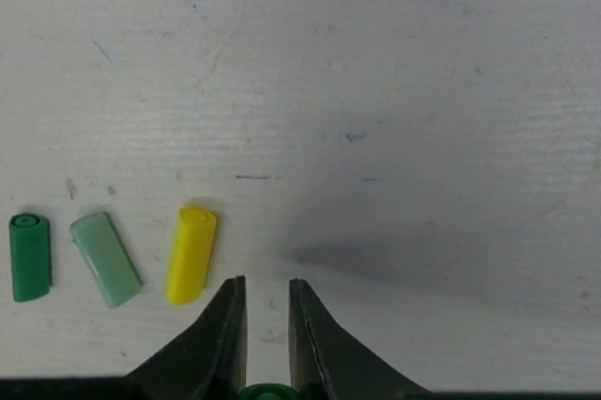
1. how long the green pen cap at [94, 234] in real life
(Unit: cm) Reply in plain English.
3.1 cm, roughly.
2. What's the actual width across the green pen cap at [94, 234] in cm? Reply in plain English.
Close to 1.2 cm.
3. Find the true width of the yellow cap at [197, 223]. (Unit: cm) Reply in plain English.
About 1.1 cm across.
